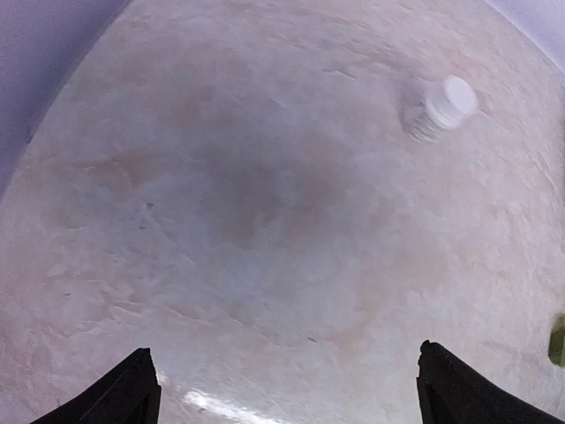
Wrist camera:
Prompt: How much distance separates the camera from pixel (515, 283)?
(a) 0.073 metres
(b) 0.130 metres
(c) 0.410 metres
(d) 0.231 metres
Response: d

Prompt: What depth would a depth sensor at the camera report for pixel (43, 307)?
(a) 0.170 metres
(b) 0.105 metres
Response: a

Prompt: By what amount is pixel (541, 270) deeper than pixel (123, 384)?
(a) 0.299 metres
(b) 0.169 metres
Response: b

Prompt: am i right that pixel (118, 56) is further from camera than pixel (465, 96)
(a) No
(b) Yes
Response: b

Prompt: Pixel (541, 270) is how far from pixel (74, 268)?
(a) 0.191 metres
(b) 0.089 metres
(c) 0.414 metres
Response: c

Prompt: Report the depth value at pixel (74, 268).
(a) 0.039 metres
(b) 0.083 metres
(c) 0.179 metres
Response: c

